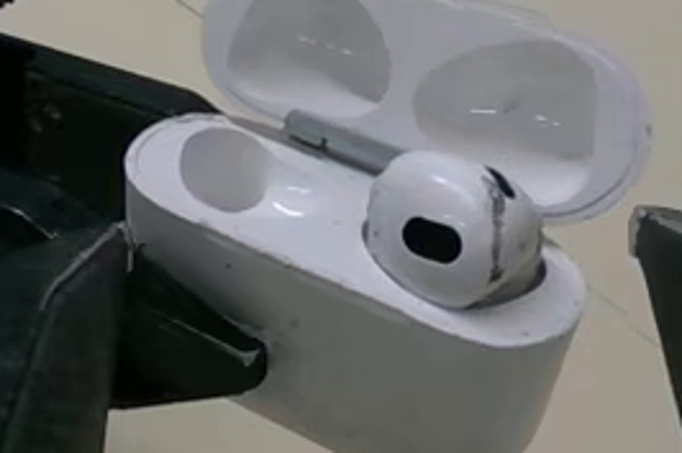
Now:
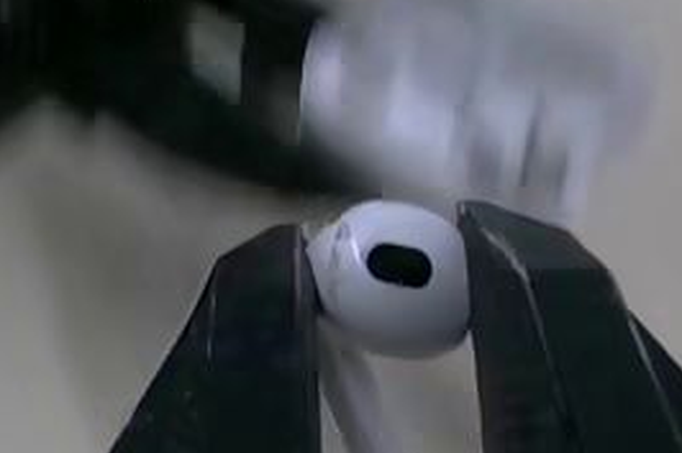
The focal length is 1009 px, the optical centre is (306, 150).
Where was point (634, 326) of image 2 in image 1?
on the gripper
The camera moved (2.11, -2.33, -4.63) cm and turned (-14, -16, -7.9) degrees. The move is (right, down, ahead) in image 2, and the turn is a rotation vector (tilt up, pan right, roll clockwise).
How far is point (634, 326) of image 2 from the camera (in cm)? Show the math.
Same point in image 1: it moves with the camera, so can't triangulate
Estimated depth ≈ 7.3 cm
